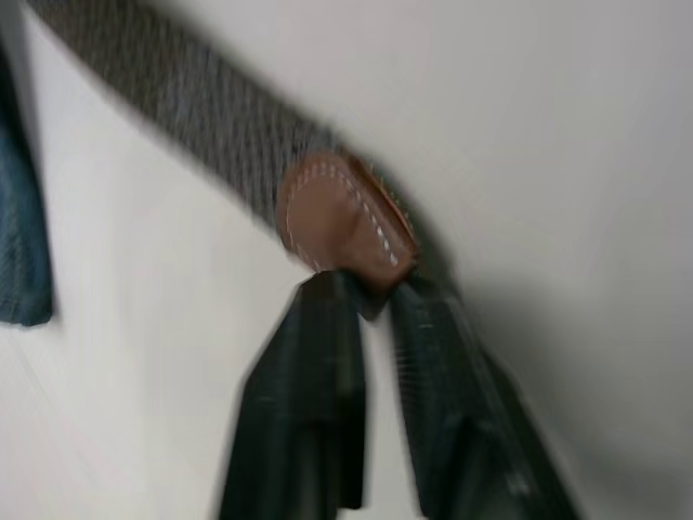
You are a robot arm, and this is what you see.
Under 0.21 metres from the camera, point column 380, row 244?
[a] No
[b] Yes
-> b
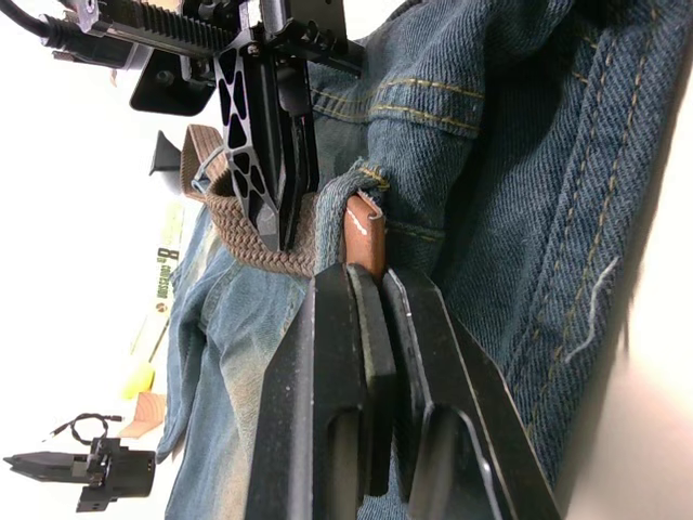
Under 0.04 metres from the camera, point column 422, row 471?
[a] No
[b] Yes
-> a
